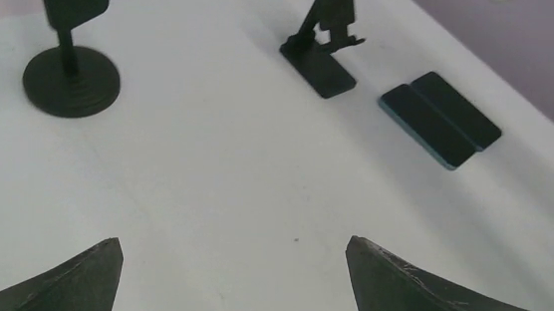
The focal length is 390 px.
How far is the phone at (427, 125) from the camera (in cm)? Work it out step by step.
True size: about 14.6 cm
Opposite edges: (390, 91), (465, 161)
Size in pixels = sqrt((465 - 390)^2 + (161 - 91)^2) = 103 px
Distance = focal length * true size / size in pixels = 390 * 14.6 / 103 = 55.3 cm
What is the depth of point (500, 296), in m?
0.442
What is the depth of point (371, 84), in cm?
59.5
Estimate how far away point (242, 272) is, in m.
0.398
